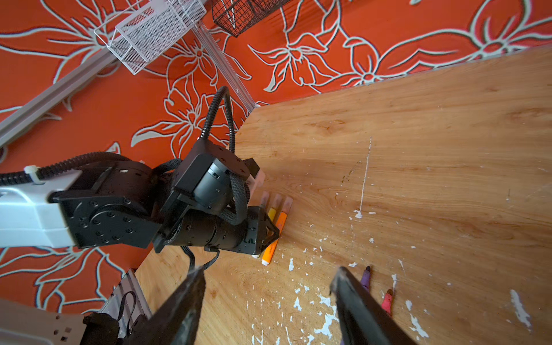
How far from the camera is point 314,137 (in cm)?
51.2

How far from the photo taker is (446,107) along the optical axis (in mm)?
356

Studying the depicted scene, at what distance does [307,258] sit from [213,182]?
21.2 centimetres

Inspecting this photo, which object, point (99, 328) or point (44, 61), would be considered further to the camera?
point (44, 61)

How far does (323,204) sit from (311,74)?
1.445ft

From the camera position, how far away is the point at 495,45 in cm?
38.1

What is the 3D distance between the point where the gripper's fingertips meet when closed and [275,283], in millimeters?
272

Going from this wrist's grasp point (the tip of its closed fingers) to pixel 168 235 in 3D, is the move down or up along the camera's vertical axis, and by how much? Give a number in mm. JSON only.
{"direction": "down", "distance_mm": 24}

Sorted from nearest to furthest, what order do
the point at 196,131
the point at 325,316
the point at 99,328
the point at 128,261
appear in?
the point at 325,316 → the point at 99,328 → the point at 128,261 → the point at 196,131

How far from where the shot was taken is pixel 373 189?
33.7 centimetres

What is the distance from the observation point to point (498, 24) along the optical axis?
0.359 metres

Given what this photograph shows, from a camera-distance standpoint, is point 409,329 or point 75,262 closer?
point 409,329

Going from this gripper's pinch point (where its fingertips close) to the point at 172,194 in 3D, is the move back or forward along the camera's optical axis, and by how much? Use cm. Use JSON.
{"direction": "forward", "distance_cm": 11.3}

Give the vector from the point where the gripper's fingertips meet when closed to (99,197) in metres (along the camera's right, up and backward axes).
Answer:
(-0.153, 0.025, -0.080)

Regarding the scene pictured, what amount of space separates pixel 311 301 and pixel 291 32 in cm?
62.4

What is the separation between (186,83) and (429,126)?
724mm

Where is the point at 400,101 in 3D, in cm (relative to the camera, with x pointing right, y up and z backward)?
(29.0, 13.5, -42.7)

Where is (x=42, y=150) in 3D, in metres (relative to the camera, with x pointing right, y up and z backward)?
(-0.555, 0.038, -0.470)

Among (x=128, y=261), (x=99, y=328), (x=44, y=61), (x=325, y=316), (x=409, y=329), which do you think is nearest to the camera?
(x=409, y=329)

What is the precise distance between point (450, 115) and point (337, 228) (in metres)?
0.277

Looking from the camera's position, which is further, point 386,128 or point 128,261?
point 128,261

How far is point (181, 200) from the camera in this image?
0.214 m

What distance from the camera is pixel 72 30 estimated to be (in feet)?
1.623

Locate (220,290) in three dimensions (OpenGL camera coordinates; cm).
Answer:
(-9.7, -22.8, -38.1)

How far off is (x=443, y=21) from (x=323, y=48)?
26.2 centimetres

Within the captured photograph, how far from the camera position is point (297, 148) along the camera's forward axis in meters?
0.524

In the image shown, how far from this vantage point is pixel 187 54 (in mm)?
700
